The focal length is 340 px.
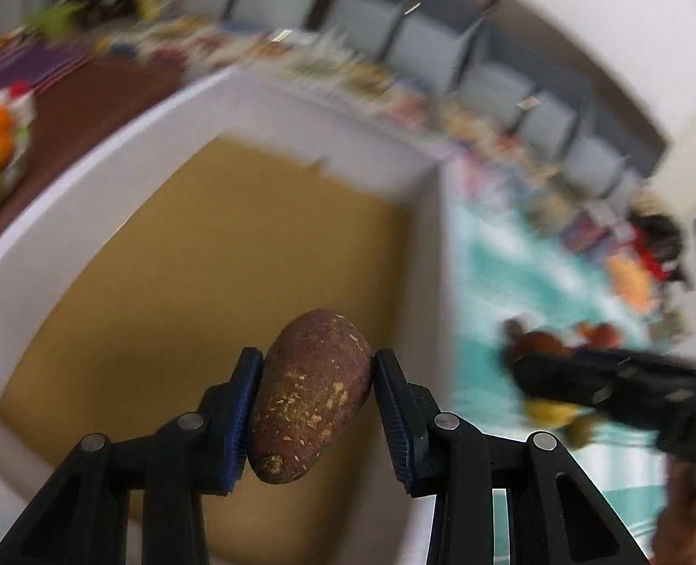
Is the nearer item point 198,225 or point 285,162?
point 198,225

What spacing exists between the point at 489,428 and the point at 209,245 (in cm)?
34.1

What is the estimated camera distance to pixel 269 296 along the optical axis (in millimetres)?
300

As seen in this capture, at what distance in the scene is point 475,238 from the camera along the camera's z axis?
487 mm

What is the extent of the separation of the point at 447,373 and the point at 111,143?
0.313 m

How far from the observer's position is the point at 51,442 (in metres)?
0.153

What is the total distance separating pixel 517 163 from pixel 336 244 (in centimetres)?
95.5

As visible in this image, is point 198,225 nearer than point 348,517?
No

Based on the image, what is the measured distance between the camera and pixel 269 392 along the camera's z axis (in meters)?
0.090

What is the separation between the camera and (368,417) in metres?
0.270

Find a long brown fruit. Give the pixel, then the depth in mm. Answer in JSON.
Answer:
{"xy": [310, 395], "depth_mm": 91}

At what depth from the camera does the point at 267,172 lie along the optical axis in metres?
0.394

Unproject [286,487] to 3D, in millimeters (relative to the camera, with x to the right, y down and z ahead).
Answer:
(-42, 152, 213)

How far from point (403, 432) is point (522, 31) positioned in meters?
1.604

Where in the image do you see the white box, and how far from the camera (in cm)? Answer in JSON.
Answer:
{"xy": [63, 238], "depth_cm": 19.2}

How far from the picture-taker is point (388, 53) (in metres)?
1.039

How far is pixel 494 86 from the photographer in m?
1.072

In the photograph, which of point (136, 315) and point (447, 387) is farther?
point (136, 315)

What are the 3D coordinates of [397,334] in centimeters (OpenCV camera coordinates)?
(4.9, 5.1, 32.7)
